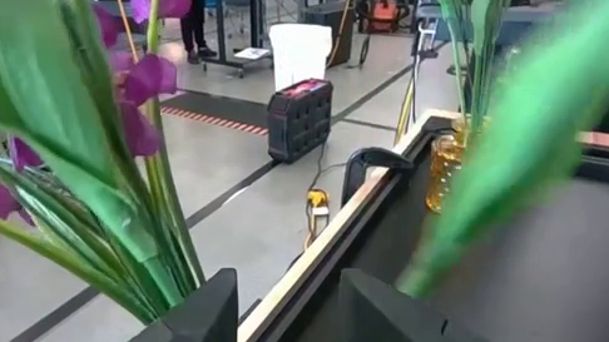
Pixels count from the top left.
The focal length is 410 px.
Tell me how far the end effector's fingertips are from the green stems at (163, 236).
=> 44 mm.
